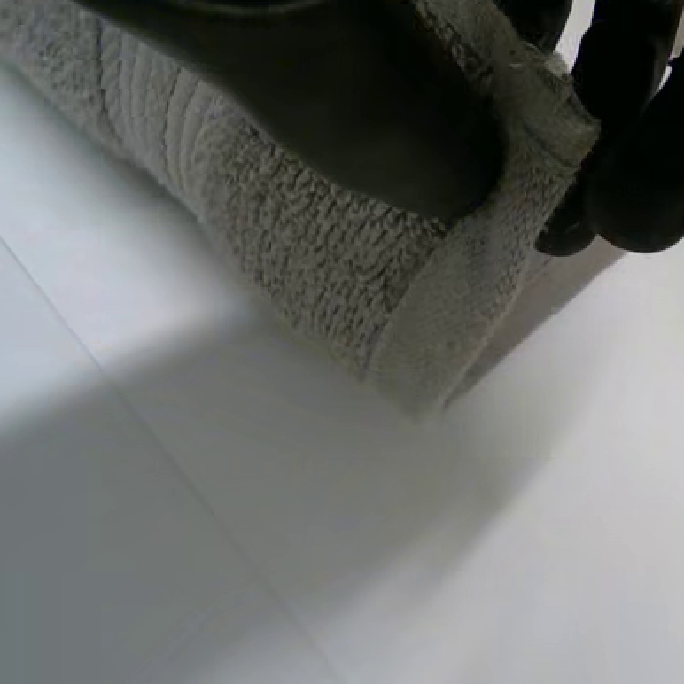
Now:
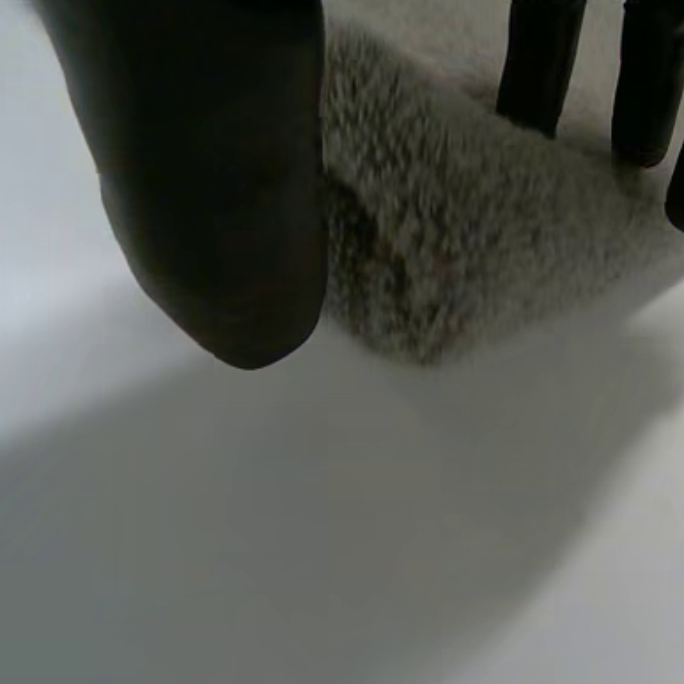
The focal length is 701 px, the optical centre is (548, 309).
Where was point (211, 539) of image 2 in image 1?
out of view
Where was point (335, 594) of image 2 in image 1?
out of view
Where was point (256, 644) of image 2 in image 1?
out of view
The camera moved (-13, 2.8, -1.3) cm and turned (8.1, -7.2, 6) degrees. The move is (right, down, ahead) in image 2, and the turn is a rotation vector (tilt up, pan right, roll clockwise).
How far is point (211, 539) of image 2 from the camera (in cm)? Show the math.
Match in image 1: out of view, so can't triangulate
Depth by eye ≈ 11.4 cm
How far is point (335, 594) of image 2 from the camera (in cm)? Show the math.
Match in image 1: out of view, so can't triangulate
Depth by eye ≈ 11.7 cm
